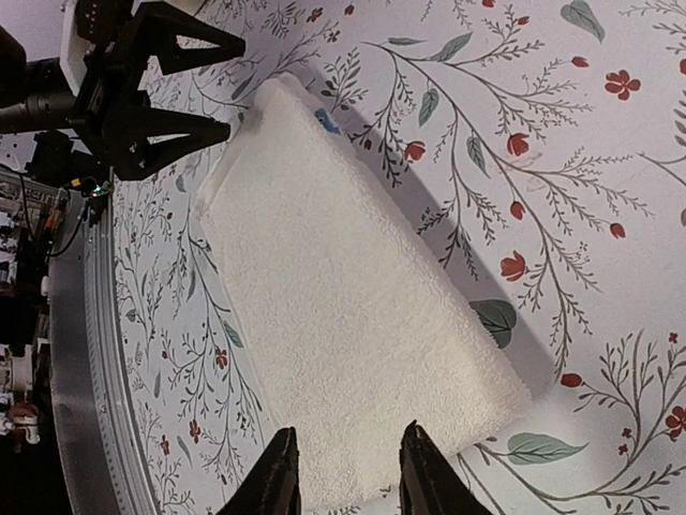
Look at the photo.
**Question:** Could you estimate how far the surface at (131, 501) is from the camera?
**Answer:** 307 millimetres

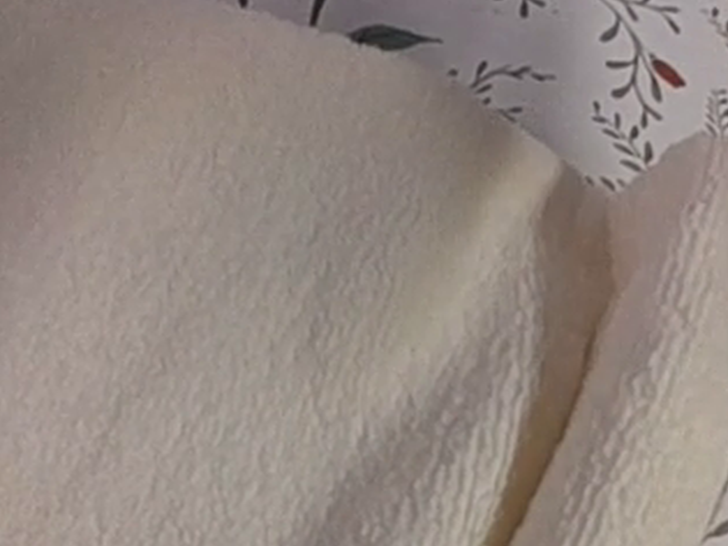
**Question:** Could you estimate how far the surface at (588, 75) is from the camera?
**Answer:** 184 millimetres

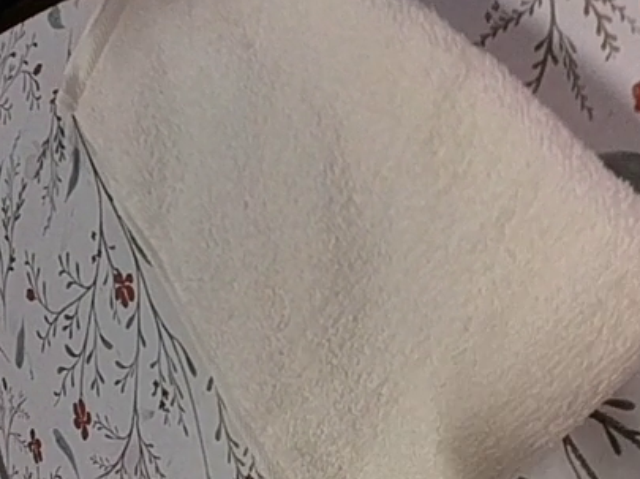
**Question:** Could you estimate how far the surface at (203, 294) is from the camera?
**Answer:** 172 millimetres

